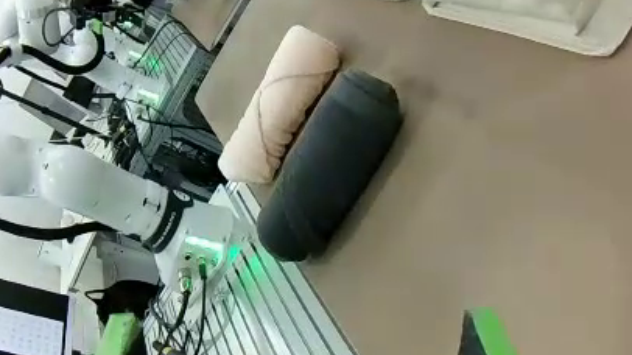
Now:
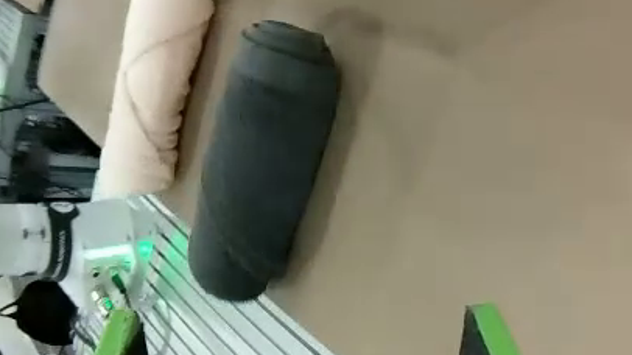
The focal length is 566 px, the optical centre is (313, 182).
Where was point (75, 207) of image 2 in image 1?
[191, 200]
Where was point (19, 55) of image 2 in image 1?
[182, 82]
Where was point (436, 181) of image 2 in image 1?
[437, 198]
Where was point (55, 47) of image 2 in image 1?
[214, 73]
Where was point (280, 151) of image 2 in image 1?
[342, 154]
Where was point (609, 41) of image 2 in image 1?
[568, 116]
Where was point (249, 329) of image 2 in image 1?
[290, 328]
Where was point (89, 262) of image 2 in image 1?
[186, 245]
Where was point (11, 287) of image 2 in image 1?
[103, 275]
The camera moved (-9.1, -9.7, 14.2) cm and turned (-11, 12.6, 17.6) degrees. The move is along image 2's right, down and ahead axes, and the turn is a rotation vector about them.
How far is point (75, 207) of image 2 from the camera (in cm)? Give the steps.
Same point in image 1: (191, 200)
Lens distortion: too large to triangulate
Estimated depth ≈ 84.9 cm
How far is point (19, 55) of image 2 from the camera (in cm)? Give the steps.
Same point in image 1: (182, 82)
Lens distortion: too large to triangulate
Estimated depth ≈ 159.9 cm
